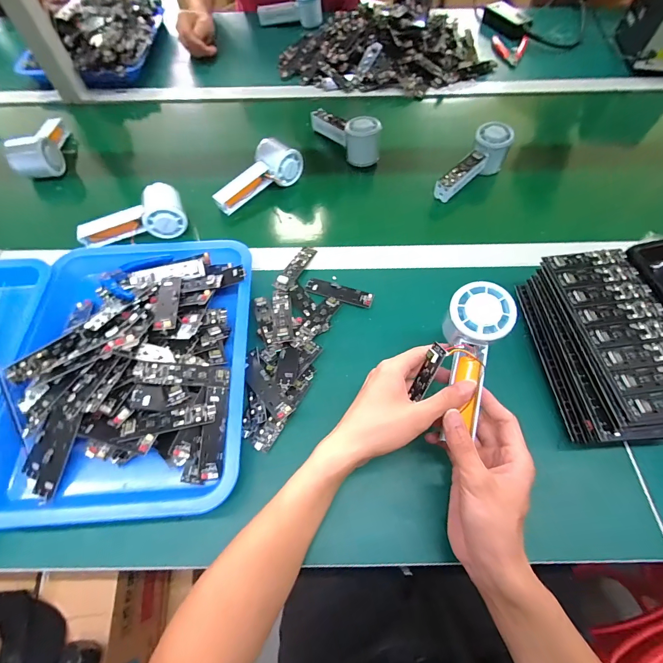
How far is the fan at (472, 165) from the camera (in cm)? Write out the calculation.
Endpoints: (506, 124), (444, 203)
True size ≈ 16.5 cm
Apparent size = √((506 - 444)² + (203 - 124)²) = 100 px
Focal length ≈ 340 px
Depth = focal length × true size / apparent size = 340 × 16.5 / 100 = 56.1 cm
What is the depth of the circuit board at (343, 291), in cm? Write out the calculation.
Endpoints: (306, 283), (372, 302)
True size ≈ 9.2 cm
Apparent size = √((372 - 306)² + (302 - 283)²) = 69 px
Depth = focal length × true size / apparent size = 340 × 9.2 / 69 = 45.3 cm
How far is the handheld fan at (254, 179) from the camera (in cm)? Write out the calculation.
Endpoints: (289, 147), (229, 216)
True size ≈ 14.7 cm
Apparent size = √((289 - 229)² + (216 - 147)²) = 91 px
Depth = focal length × true size / apparent size = 340 × 14.7 / 91 = 54.9 cm
